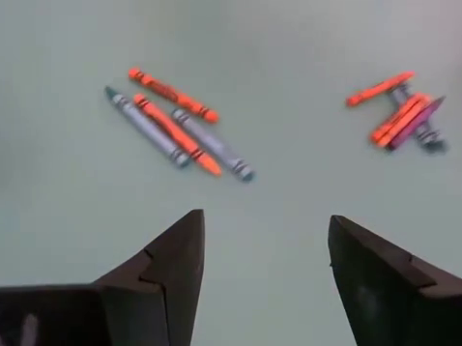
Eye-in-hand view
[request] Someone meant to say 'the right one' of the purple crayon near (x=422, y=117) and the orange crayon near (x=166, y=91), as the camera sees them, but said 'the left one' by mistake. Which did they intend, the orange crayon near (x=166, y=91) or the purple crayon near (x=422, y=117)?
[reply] The purple crayon.
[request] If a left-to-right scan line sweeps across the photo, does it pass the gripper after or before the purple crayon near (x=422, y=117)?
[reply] Before.
